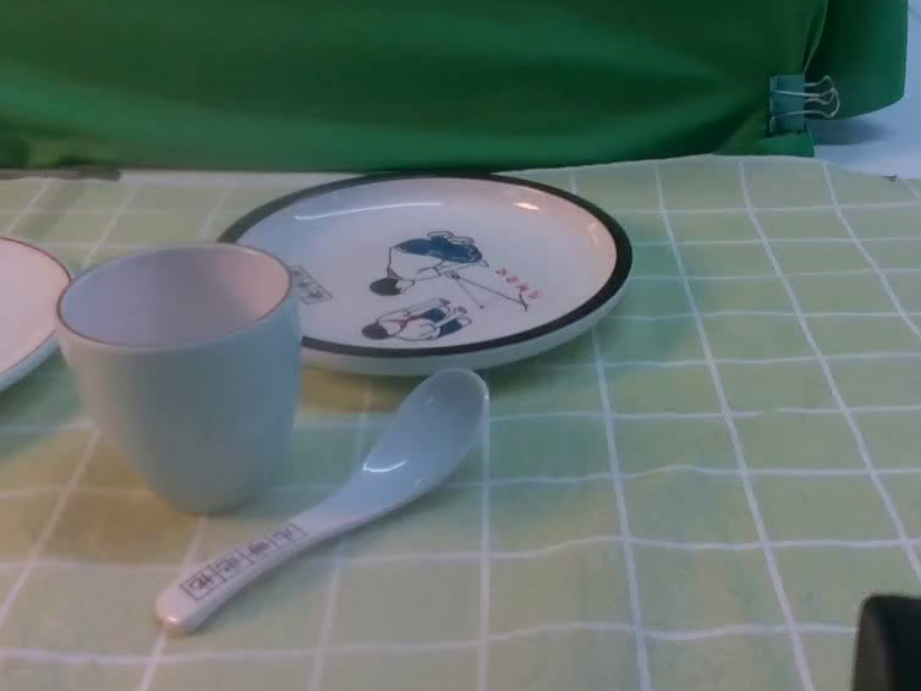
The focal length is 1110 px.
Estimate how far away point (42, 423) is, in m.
0.422
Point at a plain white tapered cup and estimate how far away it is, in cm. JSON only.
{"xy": [176, 317], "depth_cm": 38.4}
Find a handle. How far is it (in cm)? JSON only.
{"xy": [209, 582], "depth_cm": 34.3}
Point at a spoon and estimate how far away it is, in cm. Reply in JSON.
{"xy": [416, 458], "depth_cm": 39.6}
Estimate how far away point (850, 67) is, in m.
0.636
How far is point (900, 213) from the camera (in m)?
0.573
